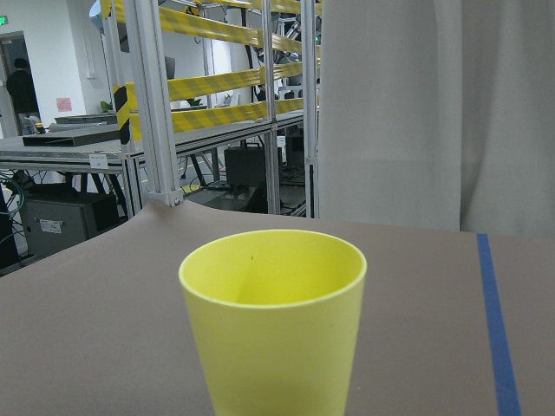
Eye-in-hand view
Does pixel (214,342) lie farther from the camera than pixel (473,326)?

No

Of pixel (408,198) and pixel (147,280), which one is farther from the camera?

pixel (408,198)

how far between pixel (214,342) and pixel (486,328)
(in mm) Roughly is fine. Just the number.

209

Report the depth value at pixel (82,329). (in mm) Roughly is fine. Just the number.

298

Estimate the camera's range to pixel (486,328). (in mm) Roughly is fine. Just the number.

274

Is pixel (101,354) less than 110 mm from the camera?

No

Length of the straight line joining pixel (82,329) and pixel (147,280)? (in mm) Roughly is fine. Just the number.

81

